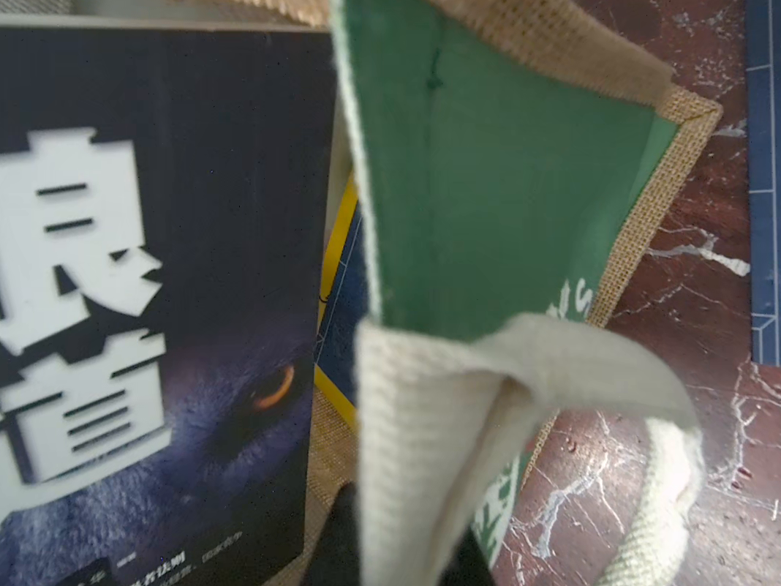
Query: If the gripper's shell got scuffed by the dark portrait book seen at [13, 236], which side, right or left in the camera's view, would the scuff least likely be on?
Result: right
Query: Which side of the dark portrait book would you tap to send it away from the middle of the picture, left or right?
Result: right
